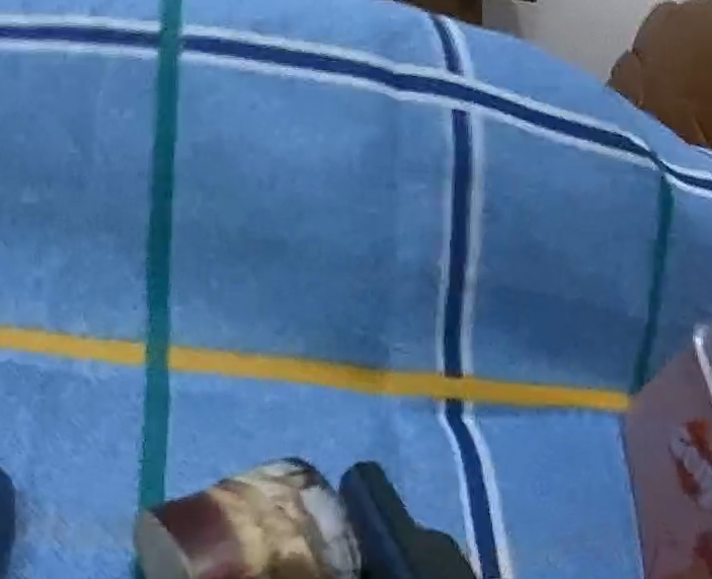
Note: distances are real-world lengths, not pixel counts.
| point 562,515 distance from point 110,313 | 5.0 inches |
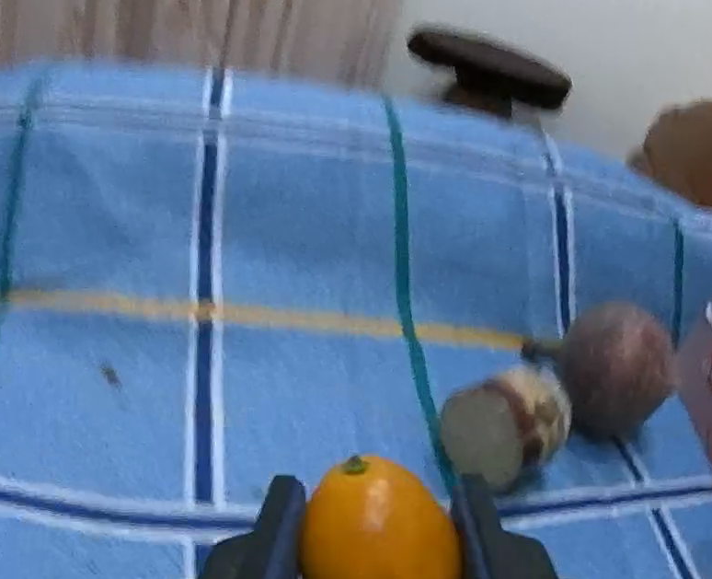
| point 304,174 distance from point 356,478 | 5.7 inches |
